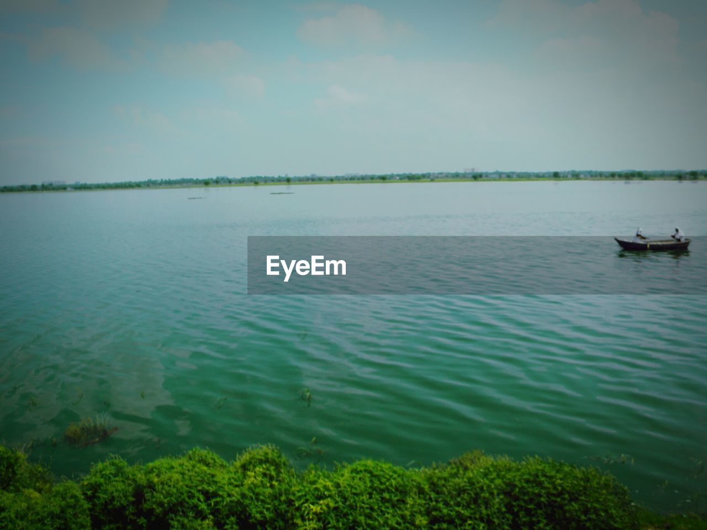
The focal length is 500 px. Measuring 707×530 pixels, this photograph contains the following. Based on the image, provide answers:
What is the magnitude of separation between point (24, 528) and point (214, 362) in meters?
9.97

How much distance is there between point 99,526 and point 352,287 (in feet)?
66.5

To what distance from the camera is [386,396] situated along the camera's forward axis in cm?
1351

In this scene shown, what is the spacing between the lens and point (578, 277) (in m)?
29.7

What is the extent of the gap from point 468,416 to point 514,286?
617 inches

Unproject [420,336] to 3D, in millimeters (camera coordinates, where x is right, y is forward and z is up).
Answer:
(2460, 18312, -2644)

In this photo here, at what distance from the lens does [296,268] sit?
3275cm

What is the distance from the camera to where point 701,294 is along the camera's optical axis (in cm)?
2514

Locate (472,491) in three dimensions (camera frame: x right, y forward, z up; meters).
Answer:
(1.77, 7.35, -3.36)

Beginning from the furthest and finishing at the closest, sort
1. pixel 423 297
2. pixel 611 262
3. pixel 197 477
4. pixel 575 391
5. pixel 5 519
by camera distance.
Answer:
1. pixel 611 262
2. pixel 423 297
3. pixel 575 391
4. pixel 197 477
5. pixel 5 519

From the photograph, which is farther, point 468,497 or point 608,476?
point 608,476

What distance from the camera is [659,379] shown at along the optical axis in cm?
1420

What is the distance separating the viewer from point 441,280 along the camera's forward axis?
2838 cm

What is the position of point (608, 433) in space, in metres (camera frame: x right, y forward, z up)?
(5.85, 11.37, -3.86)

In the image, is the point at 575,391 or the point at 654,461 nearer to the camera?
the point at 654,461

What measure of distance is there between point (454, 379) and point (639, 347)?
720 cm

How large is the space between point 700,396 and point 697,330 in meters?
7.00

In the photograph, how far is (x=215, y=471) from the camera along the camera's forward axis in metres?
8.28

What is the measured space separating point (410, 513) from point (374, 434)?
4.59m

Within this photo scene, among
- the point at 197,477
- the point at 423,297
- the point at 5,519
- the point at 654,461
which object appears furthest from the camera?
the point at 423,297

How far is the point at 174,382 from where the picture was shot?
14.9 metres

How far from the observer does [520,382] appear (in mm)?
14148

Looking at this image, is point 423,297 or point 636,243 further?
point 636,243
